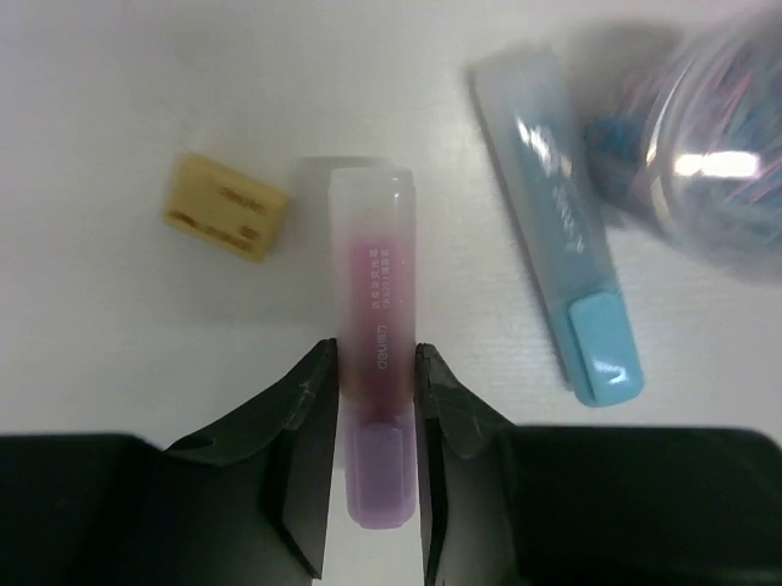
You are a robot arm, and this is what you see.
Hey, how wide's the beige eraser, in centimeters? A rough figure will do. Number only.
2
Does the pastel blue stick at 556,220 fit in 5 centimeters of space side to side? (Y/N)
Y.
What is the Euclidean distance between the beige eraser at 227,205 and the pastel pink stick at 373,281, in centimeters? A rough figure will do. Number only.
5
In the real world, how long is the pastel blue stick at 556,220, in centimeters? A rough figure will do. Number only.
12
